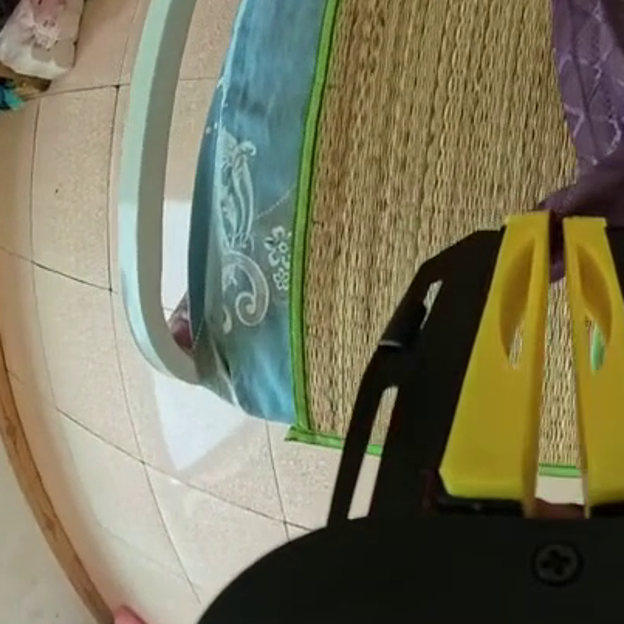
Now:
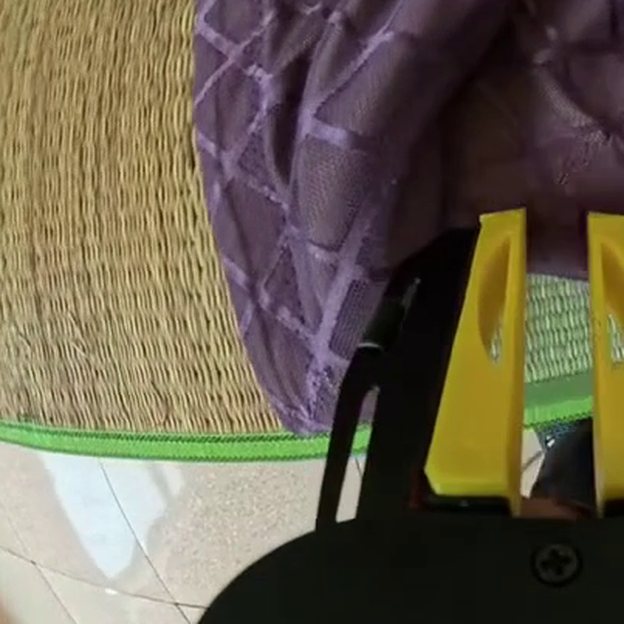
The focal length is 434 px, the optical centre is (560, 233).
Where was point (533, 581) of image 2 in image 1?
on the gripper
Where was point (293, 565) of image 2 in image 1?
on the gripper
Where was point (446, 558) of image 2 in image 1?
on the gripper
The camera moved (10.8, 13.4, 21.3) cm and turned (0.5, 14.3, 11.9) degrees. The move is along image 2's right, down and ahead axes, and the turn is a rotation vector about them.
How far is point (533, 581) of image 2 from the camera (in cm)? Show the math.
Same point in image 1: it moves with the camera, so can't triangulate
Depth ≈ 4.4 cm
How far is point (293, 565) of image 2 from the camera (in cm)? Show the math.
Same point in image 1: it moves with the camera, so can't triangulate
Depth ≈ 4.3 cm
